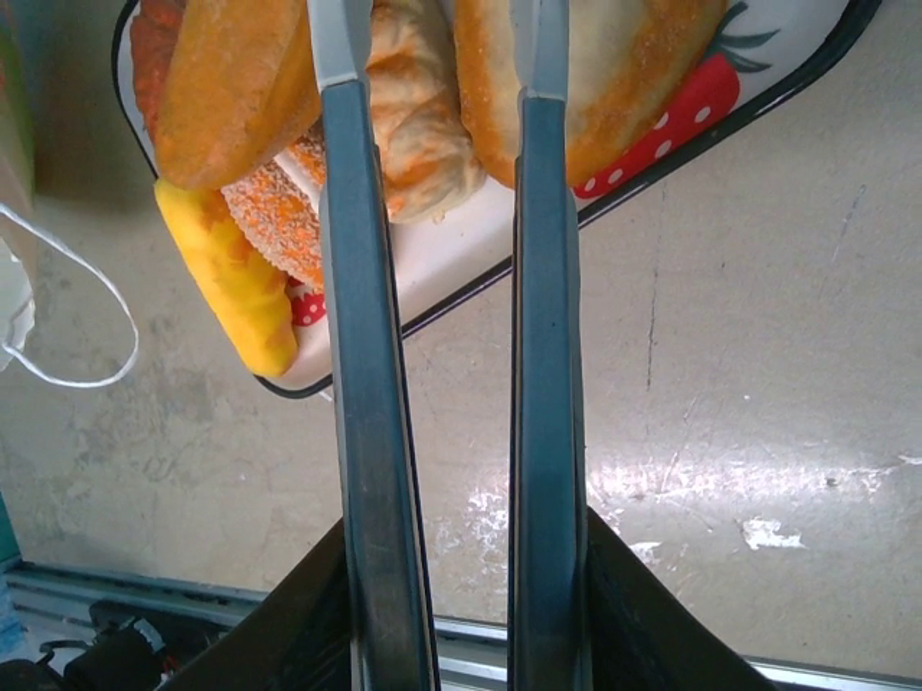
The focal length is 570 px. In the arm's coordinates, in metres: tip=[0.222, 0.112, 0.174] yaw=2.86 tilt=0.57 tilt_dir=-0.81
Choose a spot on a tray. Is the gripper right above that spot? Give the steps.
Tray: pixel (772, 46)
Spot straight below the gripper: (469, 534)
Offset right in the image ≈ 0.031 m
Offset up in the image ≈ 0.111 m
Image right, in the arm's axes = (cos(yaw), sin(yaw)) = (cos(2.86), sin(2.86)) = (-0.961, 0.278)
Image up, in the arm's axes = (-sin(yaw), cos(yaw)) = (-0.278, -0.961)
Move = offset right × image right + offset up × image up = 0.031 × (-0.961, 0.278) + 0.111 × (-0.278, -0.961) = (-0.061, -0.098) m
New position = tip + move = (0.222, 0.112) + (-0.061, -0.098) = (0.161, 0.014) m
Length of the move = √((-0.061)² + (-0.098)²) = 0.115 m
Lined up (within 0.02 m)? 0.115 ≥ 0.02, so no
